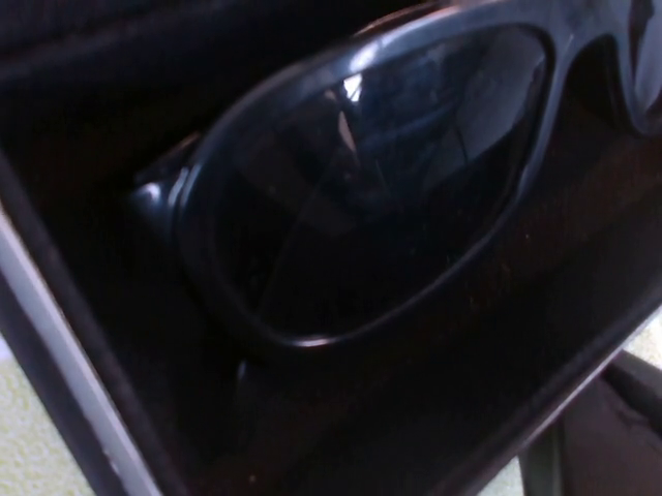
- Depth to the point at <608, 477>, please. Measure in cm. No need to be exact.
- around 7 cm
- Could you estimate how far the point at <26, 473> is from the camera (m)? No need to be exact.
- around 0.09 m
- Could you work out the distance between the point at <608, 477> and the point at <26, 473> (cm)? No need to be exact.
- around 8 cm
